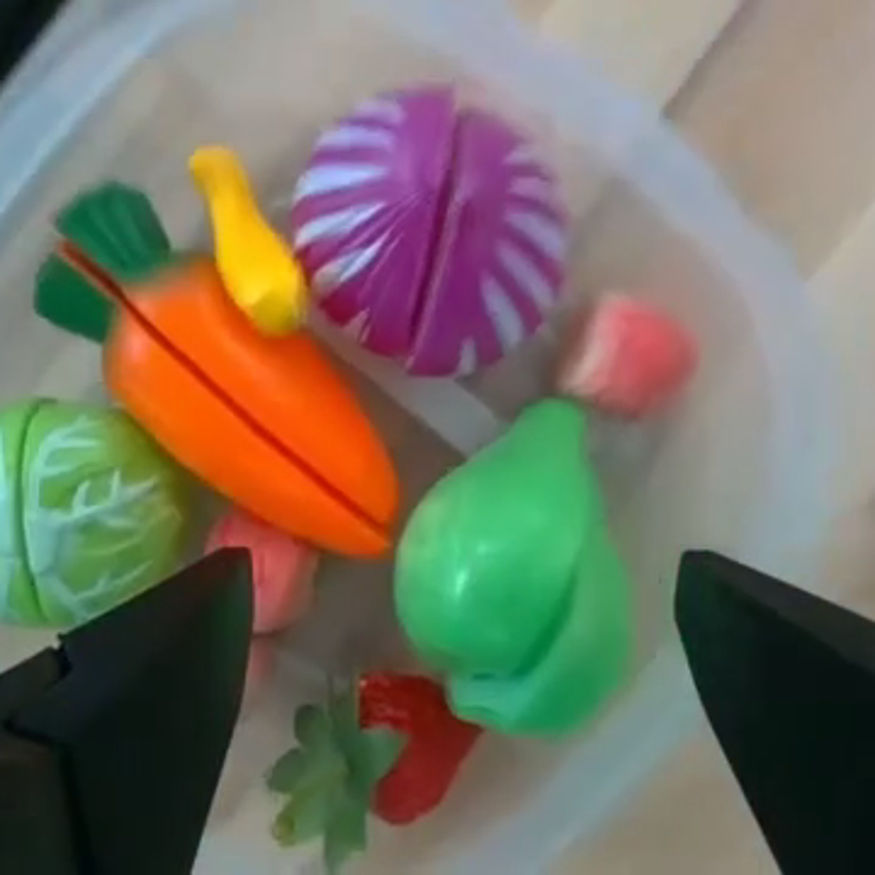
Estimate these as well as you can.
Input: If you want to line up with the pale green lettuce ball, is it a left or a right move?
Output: Left.
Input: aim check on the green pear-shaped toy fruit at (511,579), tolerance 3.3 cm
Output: Yes.
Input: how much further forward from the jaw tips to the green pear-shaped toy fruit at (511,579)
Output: Around 2.9 cm.
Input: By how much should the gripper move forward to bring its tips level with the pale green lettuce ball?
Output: Around 4.0 cm.
